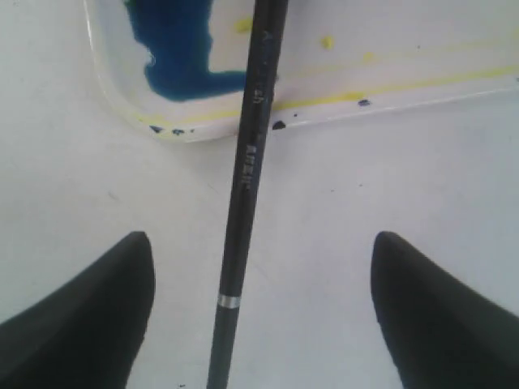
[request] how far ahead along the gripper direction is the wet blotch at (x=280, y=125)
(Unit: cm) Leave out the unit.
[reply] 7.0
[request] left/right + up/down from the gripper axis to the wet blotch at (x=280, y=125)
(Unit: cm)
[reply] right by 1.1, up by 3.2
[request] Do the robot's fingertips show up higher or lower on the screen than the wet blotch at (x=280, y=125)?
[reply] lower
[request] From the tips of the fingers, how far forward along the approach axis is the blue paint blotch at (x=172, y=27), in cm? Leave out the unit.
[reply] 7.8
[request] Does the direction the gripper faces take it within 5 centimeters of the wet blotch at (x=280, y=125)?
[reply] yes
